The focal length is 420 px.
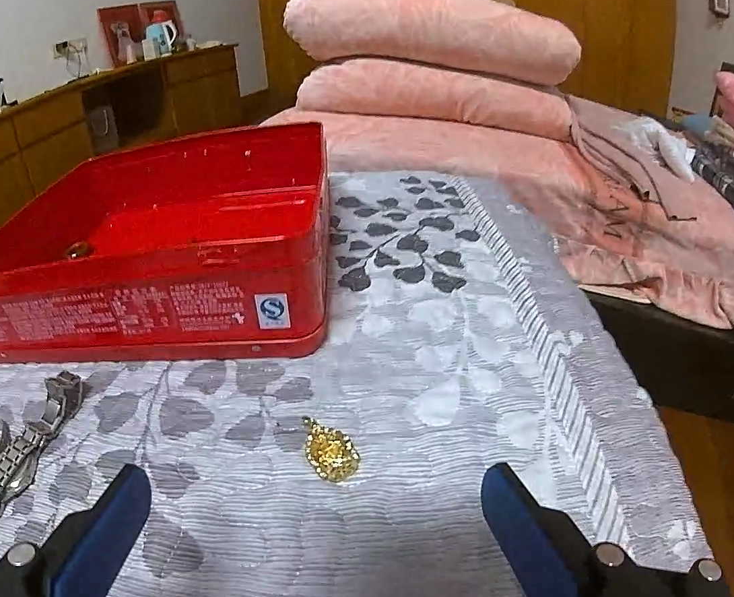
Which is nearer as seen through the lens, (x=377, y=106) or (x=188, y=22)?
(x=377, y=106)

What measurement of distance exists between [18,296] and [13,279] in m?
0.011

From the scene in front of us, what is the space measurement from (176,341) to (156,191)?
0.796 ft

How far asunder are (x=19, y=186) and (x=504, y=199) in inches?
66.74

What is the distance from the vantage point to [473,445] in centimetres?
16.5

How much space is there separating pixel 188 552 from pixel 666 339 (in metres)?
0.856

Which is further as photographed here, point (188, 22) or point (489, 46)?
point (188, 22)

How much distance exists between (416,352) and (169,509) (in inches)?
5.47

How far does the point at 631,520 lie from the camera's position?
0.130 m

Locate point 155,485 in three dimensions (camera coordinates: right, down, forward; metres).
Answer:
(-0.088, 0.077, 0.144)

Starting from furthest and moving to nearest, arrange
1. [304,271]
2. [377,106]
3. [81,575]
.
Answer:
1. [377,106]
2. [304,271]
3. [81,575]

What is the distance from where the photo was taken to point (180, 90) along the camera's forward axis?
1987 millimetres

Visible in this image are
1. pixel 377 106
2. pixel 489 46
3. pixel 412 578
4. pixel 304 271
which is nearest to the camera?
pixel 412 578

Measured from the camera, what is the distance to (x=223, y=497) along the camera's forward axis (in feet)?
0.466

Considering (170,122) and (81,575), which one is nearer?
(81,575)

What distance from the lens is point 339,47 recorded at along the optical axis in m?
0.814

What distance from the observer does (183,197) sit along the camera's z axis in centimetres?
37.6

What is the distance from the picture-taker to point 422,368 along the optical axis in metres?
0.201

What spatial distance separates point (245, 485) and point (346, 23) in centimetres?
91.1

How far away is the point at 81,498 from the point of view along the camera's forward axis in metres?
0.133

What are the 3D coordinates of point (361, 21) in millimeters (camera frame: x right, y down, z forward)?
(8, -600, 747)

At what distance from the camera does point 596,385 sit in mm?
191

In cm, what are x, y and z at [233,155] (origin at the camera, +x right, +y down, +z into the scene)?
(-12.0, -13.7, 35.8)
